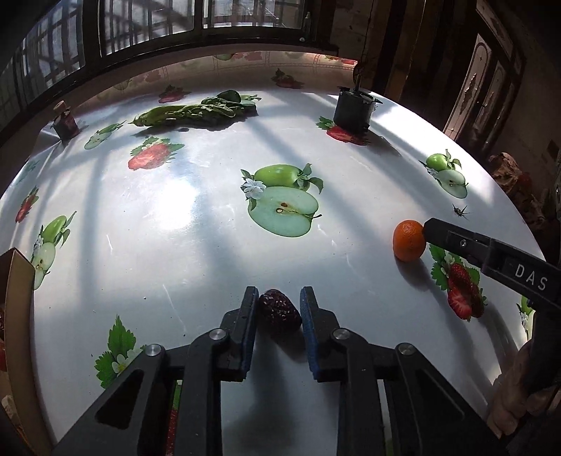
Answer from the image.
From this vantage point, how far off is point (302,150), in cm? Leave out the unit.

23.6

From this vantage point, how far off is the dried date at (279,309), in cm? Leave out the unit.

11.5

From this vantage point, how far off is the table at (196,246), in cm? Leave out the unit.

14.8

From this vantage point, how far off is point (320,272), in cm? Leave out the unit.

14.5

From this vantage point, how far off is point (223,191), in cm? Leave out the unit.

18.3

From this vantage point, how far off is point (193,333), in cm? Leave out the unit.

11.2

